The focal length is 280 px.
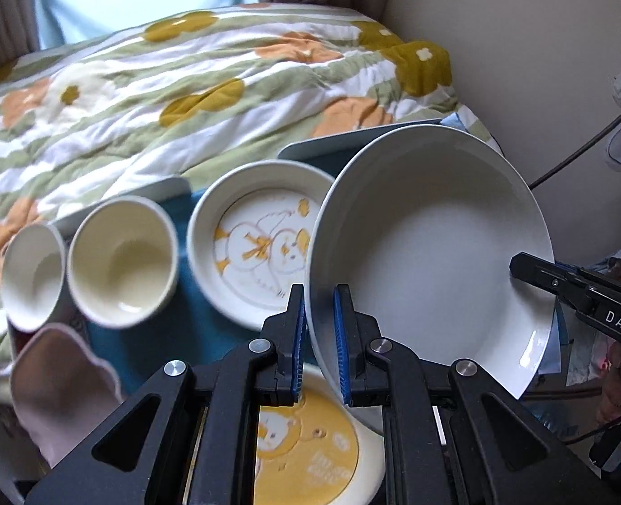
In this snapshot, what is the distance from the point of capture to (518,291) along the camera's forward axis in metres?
0.147

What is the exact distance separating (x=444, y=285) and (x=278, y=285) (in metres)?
0.165

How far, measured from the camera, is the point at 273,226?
285 mm

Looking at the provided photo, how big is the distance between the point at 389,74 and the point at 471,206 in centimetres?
72.0

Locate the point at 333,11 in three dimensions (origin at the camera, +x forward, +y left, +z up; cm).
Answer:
(82.3, -8.6, 98.7)

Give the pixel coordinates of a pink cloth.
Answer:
(59, 388)

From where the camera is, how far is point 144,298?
23.4 cm

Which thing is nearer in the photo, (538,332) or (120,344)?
(538,332)

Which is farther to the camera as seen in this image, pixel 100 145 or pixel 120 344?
pixel 100 145

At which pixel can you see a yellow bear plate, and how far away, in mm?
[312, 451], 215 mm

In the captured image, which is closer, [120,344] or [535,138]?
[120,344]

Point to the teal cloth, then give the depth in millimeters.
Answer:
(186, 325), 238 millimeters

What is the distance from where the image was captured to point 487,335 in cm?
14.1

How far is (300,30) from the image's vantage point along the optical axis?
686mm

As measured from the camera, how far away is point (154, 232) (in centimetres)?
22.1

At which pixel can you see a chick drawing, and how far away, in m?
(258, 248), 0.275 m

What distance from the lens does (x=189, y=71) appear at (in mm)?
569

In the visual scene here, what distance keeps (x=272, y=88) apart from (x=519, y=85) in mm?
817

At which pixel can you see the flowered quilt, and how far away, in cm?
(140, 95), 51.8 cm

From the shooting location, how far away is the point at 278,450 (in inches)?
8.33

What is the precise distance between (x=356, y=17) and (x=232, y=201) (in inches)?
42.77

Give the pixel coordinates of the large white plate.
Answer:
(434, 253)

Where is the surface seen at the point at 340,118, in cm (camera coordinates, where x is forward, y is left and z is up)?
(60.3, -7.1, 31.7)
